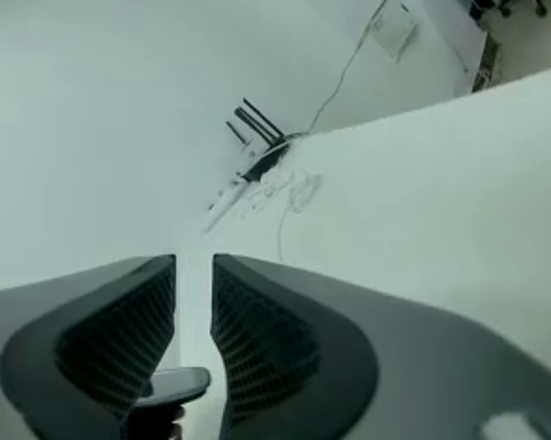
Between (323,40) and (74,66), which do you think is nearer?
(74,66)

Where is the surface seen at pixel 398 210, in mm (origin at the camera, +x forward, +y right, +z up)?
(377, 157, 6)

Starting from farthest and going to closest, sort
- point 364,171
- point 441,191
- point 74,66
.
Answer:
point 74,66, point 364,171, point 441,191

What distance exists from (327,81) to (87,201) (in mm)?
1100

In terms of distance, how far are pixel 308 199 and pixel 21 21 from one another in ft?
4.49

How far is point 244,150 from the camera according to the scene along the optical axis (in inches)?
37.36

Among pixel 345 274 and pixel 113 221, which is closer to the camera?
pixel 345 274

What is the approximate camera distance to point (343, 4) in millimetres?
1003

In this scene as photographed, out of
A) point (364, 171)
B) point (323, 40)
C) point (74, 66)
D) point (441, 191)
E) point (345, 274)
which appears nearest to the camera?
point (441, 191)

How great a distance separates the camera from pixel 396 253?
1.103 feet

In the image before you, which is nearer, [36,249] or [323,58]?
[36,249]

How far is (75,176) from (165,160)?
1.201ft

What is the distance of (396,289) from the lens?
0.31 m

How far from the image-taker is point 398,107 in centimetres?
115.0

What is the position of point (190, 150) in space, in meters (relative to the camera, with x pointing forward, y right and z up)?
(1.062, -0.331, 0.263)

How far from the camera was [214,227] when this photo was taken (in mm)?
976

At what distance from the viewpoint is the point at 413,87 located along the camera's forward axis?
3.828 feet

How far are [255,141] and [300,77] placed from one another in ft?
1.62

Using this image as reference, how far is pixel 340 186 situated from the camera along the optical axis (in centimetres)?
53.7

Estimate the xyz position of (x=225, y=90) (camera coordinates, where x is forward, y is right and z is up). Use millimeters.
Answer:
(1075, -191, 526)

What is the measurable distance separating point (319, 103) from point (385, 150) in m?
0.80

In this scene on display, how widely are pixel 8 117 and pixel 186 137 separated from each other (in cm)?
76.6

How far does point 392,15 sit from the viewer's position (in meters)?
1.07
